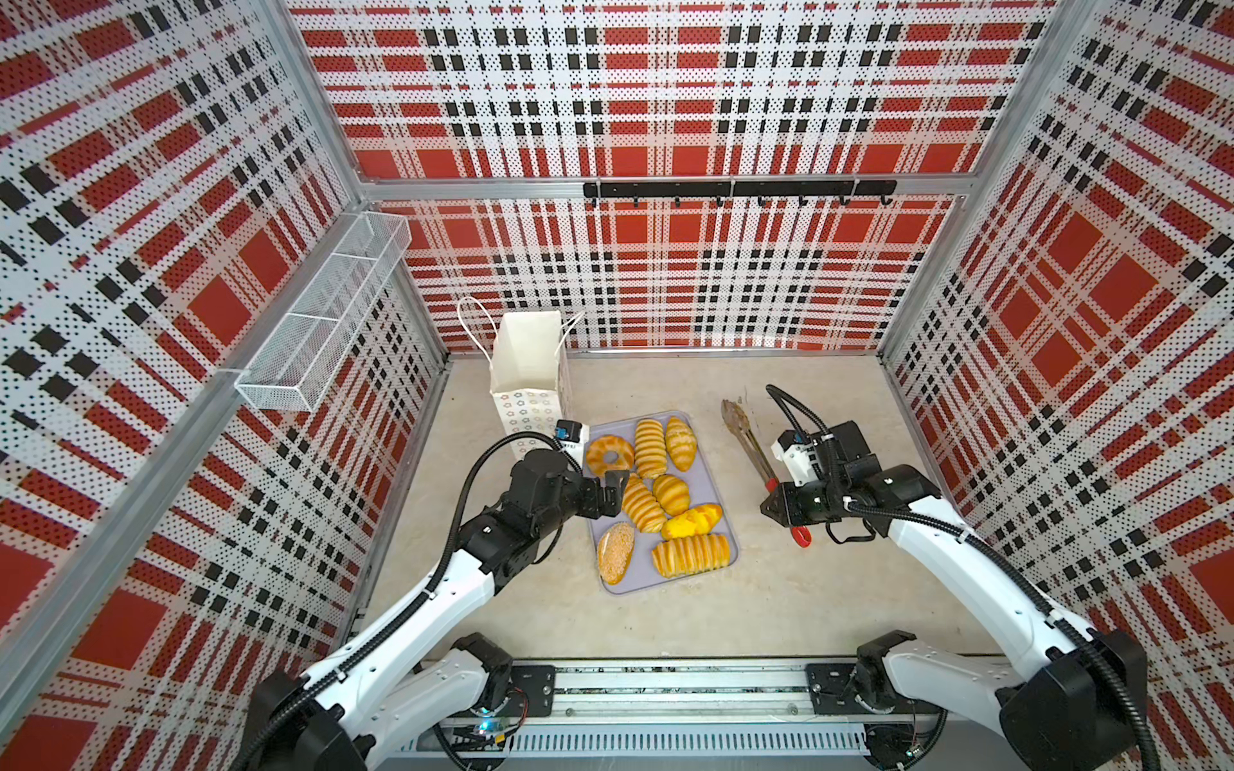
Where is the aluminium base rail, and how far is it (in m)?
(805, 710), 0.738 m
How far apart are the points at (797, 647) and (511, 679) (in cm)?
47.3
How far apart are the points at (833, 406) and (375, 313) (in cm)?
106.9
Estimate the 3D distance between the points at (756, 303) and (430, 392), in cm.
86.8
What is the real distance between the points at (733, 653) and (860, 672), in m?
0.197
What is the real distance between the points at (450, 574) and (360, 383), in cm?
59.6
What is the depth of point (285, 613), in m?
0.735
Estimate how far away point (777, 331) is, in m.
1.255
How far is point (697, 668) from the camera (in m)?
0.781
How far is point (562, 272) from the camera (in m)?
1.095
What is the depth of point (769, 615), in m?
0.832
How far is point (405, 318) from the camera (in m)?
1.115
